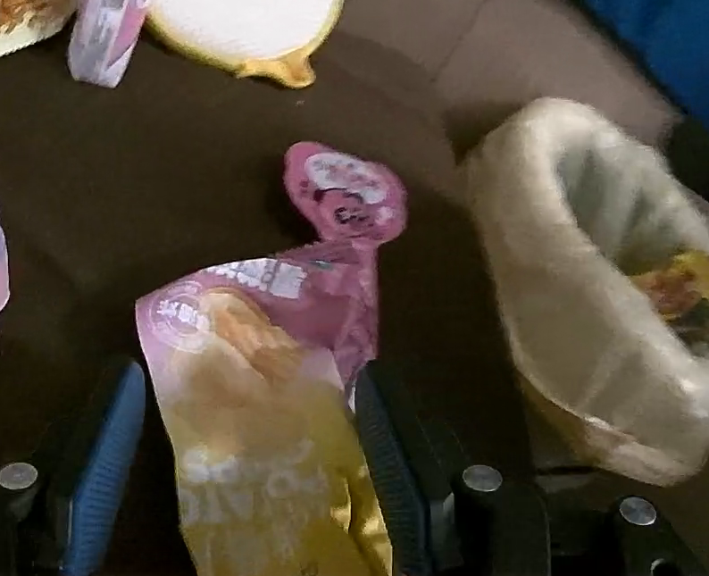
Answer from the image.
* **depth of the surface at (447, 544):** 7.4 centimetres
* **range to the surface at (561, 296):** 24.9 centimetres
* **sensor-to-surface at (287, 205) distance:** 20.9 centimetres
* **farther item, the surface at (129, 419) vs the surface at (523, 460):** the surface at (523, 460)
